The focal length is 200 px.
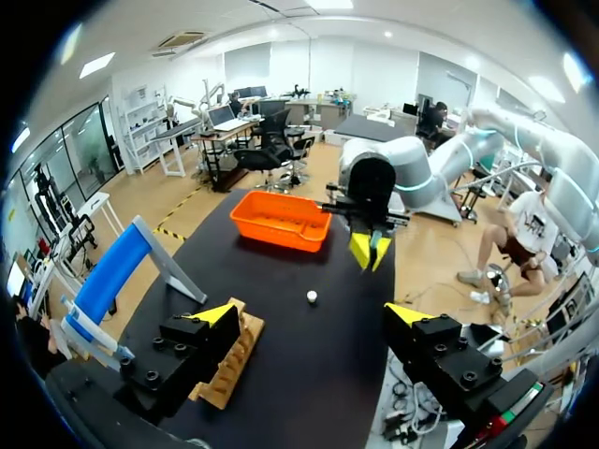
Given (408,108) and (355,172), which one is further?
(408,108)

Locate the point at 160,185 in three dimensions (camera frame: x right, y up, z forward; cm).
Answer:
(-237.3, 77.5, 244.3)

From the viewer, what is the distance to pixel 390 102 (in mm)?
3660

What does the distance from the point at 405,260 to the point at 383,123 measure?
5.621ft

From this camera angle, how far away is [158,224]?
1.80 metres

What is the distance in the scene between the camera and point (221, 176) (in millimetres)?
2311

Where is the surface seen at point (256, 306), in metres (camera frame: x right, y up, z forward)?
(-0.132, -0.180, 0.462)

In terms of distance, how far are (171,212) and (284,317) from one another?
2230mm

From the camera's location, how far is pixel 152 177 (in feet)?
8.85

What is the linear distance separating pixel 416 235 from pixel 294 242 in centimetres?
160.7

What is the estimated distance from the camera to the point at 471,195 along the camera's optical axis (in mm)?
2380

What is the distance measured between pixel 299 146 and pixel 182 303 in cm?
188.4

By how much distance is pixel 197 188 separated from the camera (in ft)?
7.61

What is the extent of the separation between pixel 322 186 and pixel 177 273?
2.10 meters

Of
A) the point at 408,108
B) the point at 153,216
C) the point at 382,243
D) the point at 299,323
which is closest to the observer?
the point at 382,243

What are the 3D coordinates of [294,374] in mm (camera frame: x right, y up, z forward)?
(-33, -298, 345)

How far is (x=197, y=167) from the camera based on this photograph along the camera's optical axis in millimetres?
2784

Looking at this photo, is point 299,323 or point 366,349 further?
point 299,323

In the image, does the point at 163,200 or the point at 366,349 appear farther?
the point at 163,200

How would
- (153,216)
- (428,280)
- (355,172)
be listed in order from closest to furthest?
(355,172), (428,280), (153,216)

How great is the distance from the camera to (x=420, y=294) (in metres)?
1.30

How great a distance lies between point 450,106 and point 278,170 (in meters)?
4.48

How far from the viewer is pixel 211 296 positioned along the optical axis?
47.2cm
